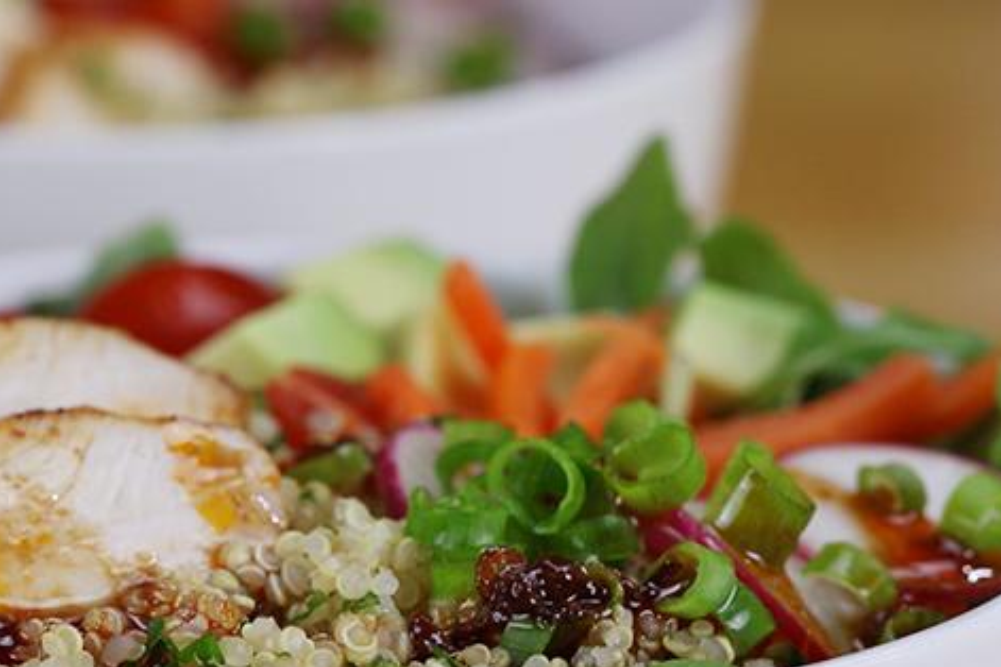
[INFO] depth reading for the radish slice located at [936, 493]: 40.9 centimeters
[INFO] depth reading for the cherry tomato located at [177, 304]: 45.1 centimeters
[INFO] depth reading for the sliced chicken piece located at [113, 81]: 58.3 centimeters
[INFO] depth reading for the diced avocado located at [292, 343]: 44.2 centimeters
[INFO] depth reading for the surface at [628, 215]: 46.6 centimeters
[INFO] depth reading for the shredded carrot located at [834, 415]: 43.2 centimeters
